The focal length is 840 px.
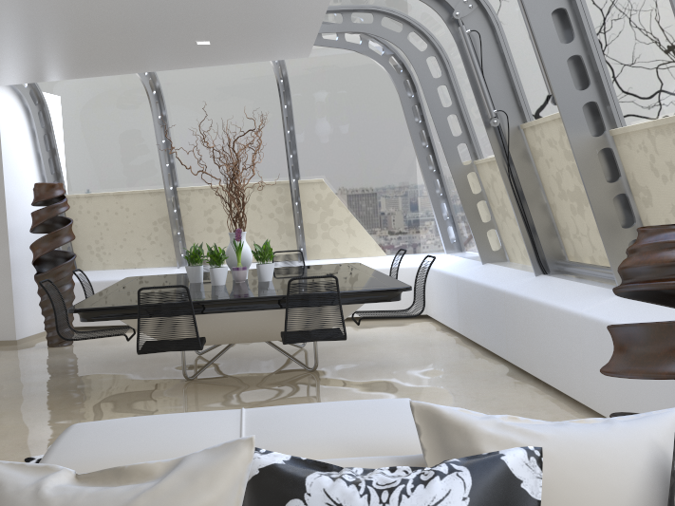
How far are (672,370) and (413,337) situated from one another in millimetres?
5837

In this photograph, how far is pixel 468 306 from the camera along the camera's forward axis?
312 inches

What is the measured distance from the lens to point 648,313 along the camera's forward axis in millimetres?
4672

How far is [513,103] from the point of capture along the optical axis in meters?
6.61

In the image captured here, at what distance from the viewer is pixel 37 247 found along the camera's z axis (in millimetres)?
9106

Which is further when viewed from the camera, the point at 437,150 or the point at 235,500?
the point at 437,150

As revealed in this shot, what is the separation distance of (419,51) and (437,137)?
159 cm

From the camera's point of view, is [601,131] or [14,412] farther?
[14,412]

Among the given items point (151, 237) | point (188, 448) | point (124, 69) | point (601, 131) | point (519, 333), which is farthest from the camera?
point (151, 237)

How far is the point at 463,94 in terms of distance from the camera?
8.00 metres

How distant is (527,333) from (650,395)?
1.91 m

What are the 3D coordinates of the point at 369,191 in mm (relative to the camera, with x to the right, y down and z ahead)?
(388, -747, 10207)

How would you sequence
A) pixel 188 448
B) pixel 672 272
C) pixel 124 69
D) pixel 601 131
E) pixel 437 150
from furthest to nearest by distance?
pixel 437 150 → pixel 124 69 → pixel 601 131 → pixel 672 272 → pixel 188 448

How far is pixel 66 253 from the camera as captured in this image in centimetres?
950

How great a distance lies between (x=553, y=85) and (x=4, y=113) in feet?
22.3

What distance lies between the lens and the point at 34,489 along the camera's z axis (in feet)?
4.86

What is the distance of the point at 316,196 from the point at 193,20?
154 inches

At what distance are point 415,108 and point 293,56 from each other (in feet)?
6.29

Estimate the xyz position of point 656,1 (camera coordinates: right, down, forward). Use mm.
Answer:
(1602, -1265, 4293)

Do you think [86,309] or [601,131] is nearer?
[601,131]

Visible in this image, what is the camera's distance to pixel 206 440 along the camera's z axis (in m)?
1.93

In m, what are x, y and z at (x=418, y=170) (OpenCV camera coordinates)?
(0.96, -0.98, 10.05)

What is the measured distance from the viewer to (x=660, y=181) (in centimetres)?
478
